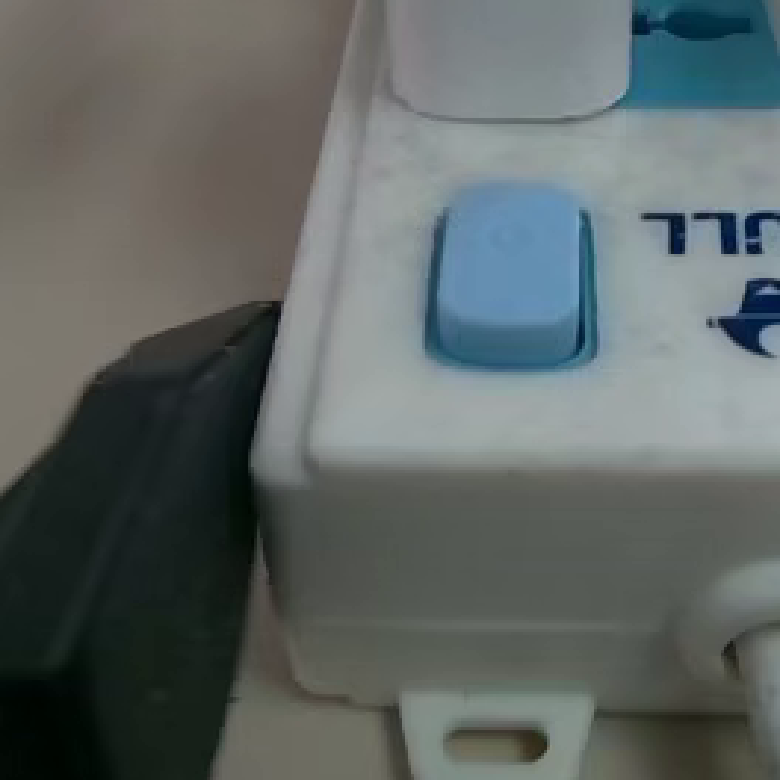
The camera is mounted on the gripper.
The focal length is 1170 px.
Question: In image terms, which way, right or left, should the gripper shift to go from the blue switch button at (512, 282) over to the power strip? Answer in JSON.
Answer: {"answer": "right"}

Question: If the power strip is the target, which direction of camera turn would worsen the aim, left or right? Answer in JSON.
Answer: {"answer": "left"}

